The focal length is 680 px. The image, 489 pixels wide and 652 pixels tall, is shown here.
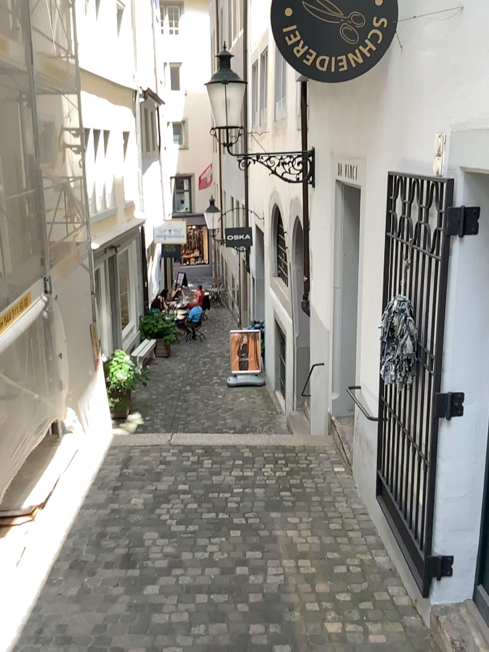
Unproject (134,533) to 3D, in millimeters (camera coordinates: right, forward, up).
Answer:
(-748, 4610, -1412)

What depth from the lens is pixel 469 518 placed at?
127 inches

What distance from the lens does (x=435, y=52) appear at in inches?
121

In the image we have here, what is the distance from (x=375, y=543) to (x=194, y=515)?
1.31 m

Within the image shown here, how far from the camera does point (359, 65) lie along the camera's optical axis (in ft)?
10.5

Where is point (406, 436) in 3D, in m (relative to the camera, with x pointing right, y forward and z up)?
(0.90, 3.76, -0.61)

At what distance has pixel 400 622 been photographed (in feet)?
11.5

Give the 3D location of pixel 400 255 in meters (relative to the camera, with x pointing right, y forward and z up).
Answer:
(0.87, 3.75, 0.39)

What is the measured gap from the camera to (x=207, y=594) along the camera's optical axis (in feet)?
12.6

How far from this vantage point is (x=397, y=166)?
3917 millimetres

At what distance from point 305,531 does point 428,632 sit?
1383mm

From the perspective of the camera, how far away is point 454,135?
9.25ft

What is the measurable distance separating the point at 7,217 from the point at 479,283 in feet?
10.8

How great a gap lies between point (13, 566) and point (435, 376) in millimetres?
2797

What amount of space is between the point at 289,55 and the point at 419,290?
1304mm

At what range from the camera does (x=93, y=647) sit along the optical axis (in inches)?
130

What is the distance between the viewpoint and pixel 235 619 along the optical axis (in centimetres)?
356
